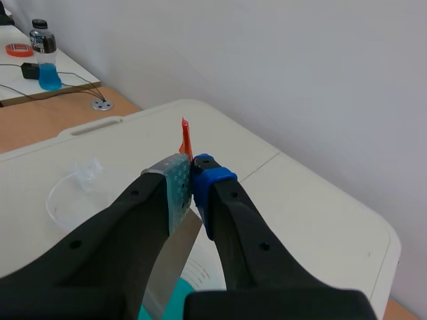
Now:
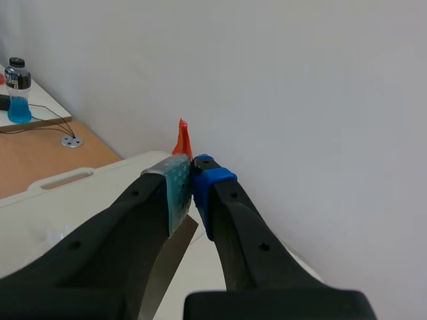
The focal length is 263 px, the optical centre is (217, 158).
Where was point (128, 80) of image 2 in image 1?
[151, 29]
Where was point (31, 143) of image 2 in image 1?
[63, 108]
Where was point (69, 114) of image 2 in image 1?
[98, 79]
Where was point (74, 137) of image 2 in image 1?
[104, 101]
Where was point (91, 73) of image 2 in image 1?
[114, 29]
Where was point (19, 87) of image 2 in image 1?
[45, 51]
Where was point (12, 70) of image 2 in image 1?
[36, 33]
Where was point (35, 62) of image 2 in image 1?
[59, 30]
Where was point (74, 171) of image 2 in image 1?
[103, 119]
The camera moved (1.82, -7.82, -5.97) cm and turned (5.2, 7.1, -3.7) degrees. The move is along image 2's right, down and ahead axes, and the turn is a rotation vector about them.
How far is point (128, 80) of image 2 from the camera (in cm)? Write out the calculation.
In image 1: (151, 29)
Lens distortion: small
Corrected for the turn = (151, 29) rotated by (-5.2, -7.1, 3.7) degrees = (126, 48)
Disparity in y = 48 - 80 = -32 px
Pixels from centre = 48 - 158 = -110 px
Depth = (focal length * move down - pixels from centre * move ahead) / disparity = (263 * (-7.82) - (-110) * (-5.97)) / (-32) = (-2056.66 - 656.7) / (-32) = -2713.36 / (-32) = 84.8 cm
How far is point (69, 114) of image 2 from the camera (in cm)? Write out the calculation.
In image 1: (98, 79)
Lens distortion: small
Corrected for the turn = (98, 79) rotated by (-5.2, -7.1, 3.7) degrees = (65, 91)
Disparity in y = 91 - 114 = -23 px
Pixels from centre = 91 - 158 = -67 px
Depth = (focal length * move down - pixels from centre * move ahead) / disparity = (263 * (-7.82) - (-67) * (-5.97)) / (-23) = (-2056.66 - 399.99) / (-23) = -2456.65 / (-23) = 106.8 cm
